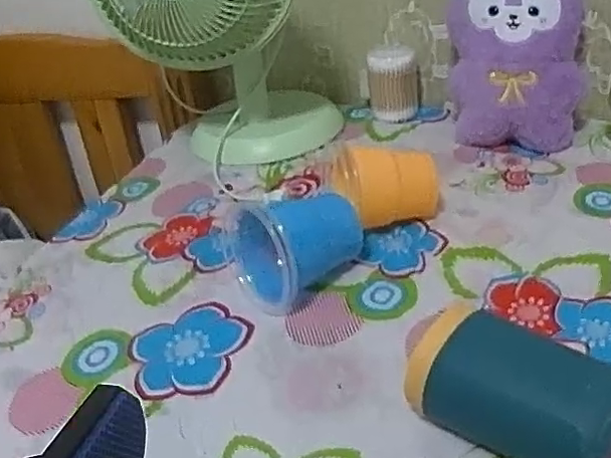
From the camera's spot, on which side of the blue cup should I tell someone to look for the purple plush toy, left or right?
a: right b: left
Answer: a
Using a heat-style depth colormap where near is light and far is dark, would the purple plush toy or the blue cup be the lighter patch? Choose the blue cup or the purple plush toy.
a: the purple plush toy b: the blue cup
Answer: b
If the purple plush toy were moved slightly rightward in the frame, would it get farther from the blue cup in the image?
a: yes b: no
Answer: a
Ranking the objects by how close they appear to the image's bottom edge, closest first, does the blue cup rank above the purple plush toy?
a: no b: yes
Answer: b
If a portrait-mode effect kept the foreground crisp and blurred the background, which of the purple plush toy or the blue cup would end up sharper?
a: the blue cup b: the purple plush toy
Answer: a
